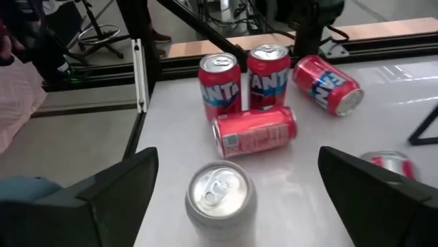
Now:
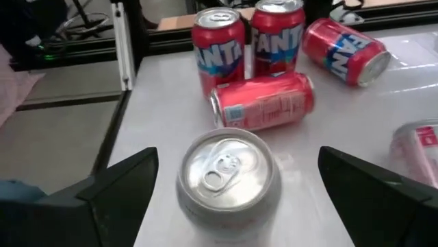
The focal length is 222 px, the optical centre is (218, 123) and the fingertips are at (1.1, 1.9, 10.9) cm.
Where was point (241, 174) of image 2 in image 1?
[229, 194]
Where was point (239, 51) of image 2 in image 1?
[236, 88]
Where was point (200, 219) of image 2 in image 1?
[201, 224]
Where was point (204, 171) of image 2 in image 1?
[204, 192]
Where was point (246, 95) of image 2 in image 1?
[241, 125]
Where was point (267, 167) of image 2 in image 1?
[246, 189]
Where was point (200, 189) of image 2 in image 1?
[201, 203]
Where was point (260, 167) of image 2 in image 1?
[242, 189]
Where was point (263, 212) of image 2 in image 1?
[243, 219]
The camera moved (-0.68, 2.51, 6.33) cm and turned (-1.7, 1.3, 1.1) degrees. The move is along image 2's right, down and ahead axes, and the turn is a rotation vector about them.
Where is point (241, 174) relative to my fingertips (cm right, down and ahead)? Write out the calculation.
Match in image 1: (229, 194)
Lens distortion: small
Corrected for the turn = (229, 194) rotated by (1.7, -1.3, -1.1) degrees = (225, 187)
Shift in x = 225 - 241 = -16 px
Pixels from centre = 225 - 218 = 7 px
Depth = (focal length * move right - pixels from centre * move ahead) / shift = (222 * (-0.68) - 7 * 6.33) / (-16) = (-150.96 - 44.31) / (-16) = -195.27 / (-16) = 12.2 cm
Right of the camera = (x - centre x) * depth / focal length = (241 - 218) * 12.2 / 222 = 1.3 cm
Down from the camera = (y - centre y) * depth / focal length = (174 - 123) * 12.2 / 222 = 2.8 cm
From the fingertips = (right, down, depth) - fingertips = (1.3, 2.8, 12.2) - (1.1, 1.9, 10.9) = (0.2, 0.9, 1.3) cm
Is that point where the fingertips would close? maybe
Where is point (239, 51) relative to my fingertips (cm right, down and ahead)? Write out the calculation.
Match in image 1: (236, 88)
Lens distortion: small
Corrected for the turn = (236, 88) rotated by (1.7, -1.3, -1.1) degrees = (230, 81)
Shift in y = 81 - 51 = 30 px
Pixels from centre = 81 - 123 = -42 px
Depth = (focal length * move down - pixels from centre * move ahead) / shift = (222 * 2.51 - (-42) * 6.33) / 30 = (557.22 - (-265.86)) / 30 = 823.08 / 30 = 27.4 cm
Right of the camera = (x - centre x) * depth / focal length = (239 - 218) * 27.4 / 222 = 2.6 cm
Down from the camera = (y - centre y) * depth / focal length = (51 - 123) * 27.4 / 222 = -8.9 cm
From the fingertips = (right, down, depth) - fingertips = (2.6, -8.9, 27.4) - (1.1, 1.9, 10.9) = (1.5, -10.8, 16.5) cm
Is that point where the fingertips would close? no
